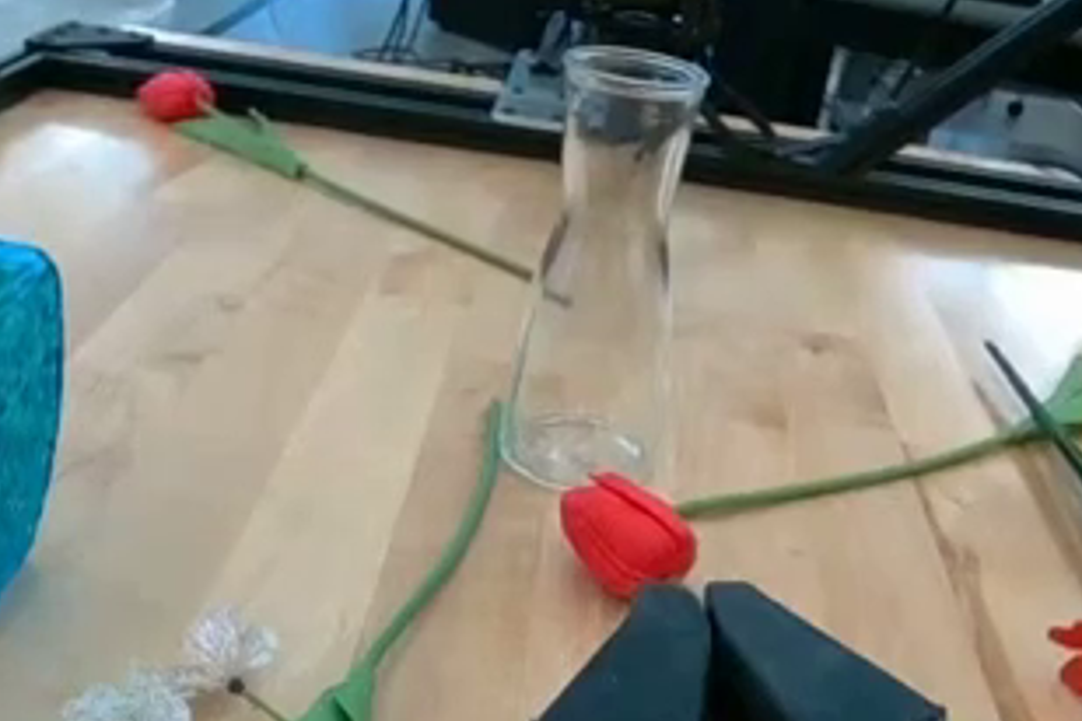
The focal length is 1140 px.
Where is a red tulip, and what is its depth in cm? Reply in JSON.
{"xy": [632, 537], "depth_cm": 34.3}
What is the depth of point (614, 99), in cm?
35.4
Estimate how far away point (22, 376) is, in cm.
28.6
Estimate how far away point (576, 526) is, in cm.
35.1
